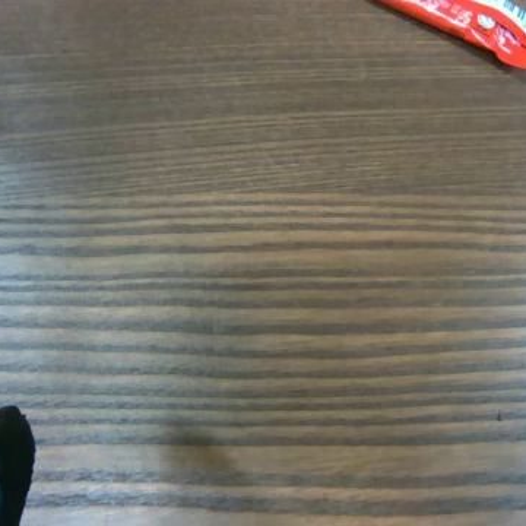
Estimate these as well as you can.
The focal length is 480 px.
**Question:** Using the camera on my hand, how far up or down is the red wrapper at column 490, row 22 from where I point in mm?
**Answer:** 76 up

**Question:** Left or right of the gripper: the red wrapper at column 490, row 22?
**Answer:** right

**Question:** By how much should the gripper move forward to bring its tips level with the red wrapper at column 490, row 22 in mm? Leave out the unit.
**Answer:** 160

